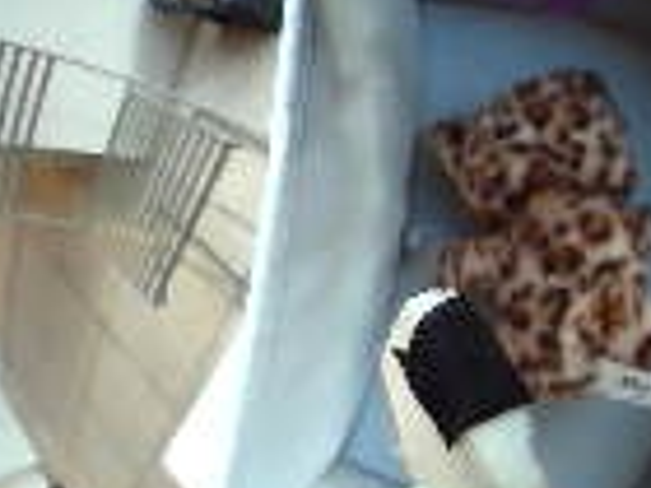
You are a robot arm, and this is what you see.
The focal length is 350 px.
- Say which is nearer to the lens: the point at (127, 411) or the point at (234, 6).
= point at (234, 6)
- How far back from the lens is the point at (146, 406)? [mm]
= 1392
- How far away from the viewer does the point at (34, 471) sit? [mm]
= 1913
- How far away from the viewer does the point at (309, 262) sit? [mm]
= 126
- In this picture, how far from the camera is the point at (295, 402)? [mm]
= 143
